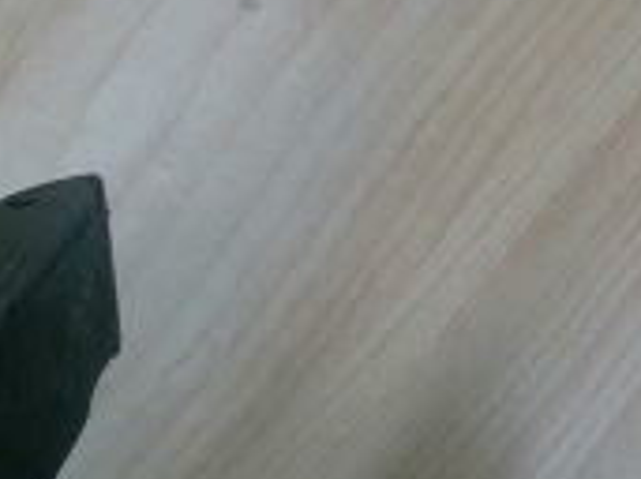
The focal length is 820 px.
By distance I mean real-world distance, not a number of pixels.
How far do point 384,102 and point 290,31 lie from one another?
25 millimetres

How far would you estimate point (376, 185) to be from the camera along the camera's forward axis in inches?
6.04

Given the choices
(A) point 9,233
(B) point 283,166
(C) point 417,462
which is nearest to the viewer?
(A) point 9,233

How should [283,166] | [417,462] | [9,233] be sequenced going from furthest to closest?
[283,166] > [417,462] > [9,233]

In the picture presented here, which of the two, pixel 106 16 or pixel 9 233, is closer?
pixel 9 233

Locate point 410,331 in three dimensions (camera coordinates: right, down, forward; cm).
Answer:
(1.6, 1.6, 14.2)

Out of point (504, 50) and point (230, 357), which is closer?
point (230, 357)

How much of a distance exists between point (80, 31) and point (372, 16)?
5.9 cm

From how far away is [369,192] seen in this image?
0.501 ft

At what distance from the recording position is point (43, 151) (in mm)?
152

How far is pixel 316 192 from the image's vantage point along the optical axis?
15.2cm

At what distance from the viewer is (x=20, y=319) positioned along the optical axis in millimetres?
80

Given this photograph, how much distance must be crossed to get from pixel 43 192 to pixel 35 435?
0.100 feet

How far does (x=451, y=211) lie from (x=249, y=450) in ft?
0.188

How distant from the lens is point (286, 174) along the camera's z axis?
0.153 meters

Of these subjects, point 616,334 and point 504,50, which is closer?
point 616,334

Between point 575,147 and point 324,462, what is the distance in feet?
0.260

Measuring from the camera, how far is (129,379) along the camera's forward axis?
0.445 ft

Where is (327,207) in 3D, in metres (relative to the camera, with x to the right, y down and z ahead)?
(0.002, -0.006, 0.151)

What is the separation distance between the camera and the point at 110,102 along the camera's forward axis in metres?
0.157

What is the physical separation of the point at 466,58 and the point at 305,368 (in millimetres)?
74

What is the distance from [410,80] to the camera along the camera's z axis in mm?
164

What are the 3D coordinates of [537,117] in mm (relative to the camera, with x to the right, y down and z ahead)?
(44, -25, 162)
